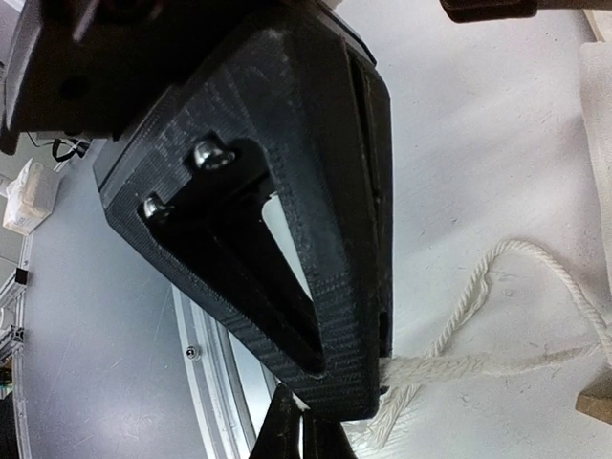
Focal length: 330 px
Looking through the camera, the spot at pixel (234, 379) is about 8.6 in away.
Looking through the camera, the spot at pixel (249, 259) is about 3.4 in away.
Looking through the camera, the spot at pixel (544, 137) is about 7.4 in away.
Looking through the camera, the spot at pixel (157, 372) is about 9.8 in away.
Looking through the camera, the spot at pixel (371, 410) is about 2.5 in away.
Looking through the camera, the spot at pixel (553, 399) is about 5.2 in away.
